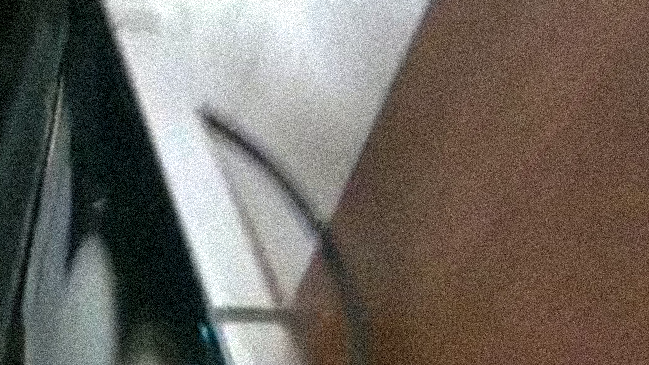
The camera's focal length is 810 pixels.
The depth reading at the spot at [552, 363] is 493 mm.
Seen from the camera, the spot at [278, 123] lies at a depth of 666 mm.
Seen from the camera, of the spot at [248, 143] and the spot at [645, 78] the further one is the spot at [248, 143].
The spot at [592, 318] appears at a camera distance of 454 mm.
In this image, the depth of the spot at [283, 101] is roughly 640 mm.
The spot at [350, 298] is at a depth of 792 mm.
